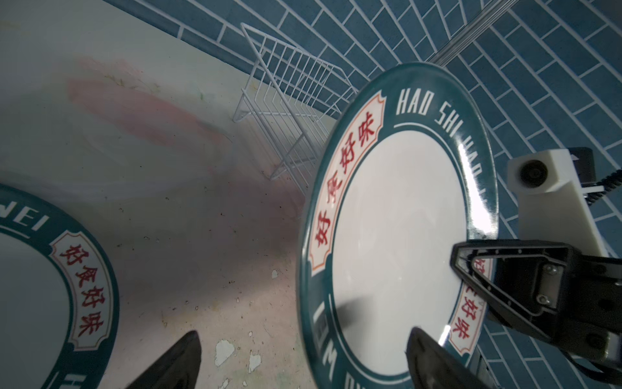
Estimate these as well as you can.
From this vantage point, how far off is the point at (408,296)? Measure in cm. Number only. 14
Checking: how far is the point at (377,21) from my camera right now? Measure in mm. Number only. 509
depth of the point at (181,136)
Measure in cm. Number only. 29
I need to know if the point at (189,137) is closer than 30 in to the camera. yes
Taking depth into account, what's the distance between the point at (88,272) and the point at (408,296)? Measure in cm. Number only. 22
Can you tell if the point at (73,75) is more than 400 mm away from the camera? no
